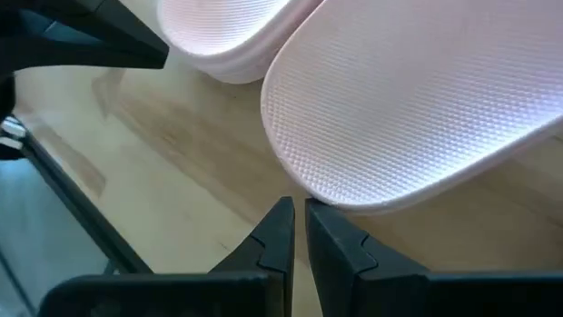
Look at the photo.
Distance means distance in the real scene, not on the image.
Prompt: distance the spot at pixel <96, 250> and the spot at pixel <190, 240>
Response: 9.2 cm

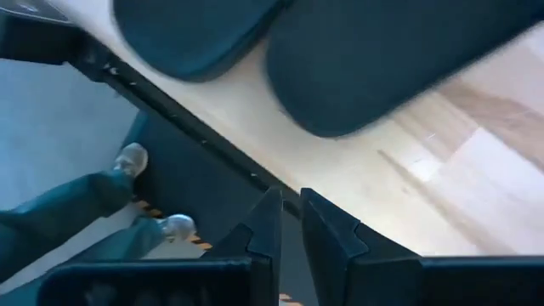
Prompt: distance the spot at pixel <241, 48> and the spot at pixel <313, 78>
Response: 4.6 cm

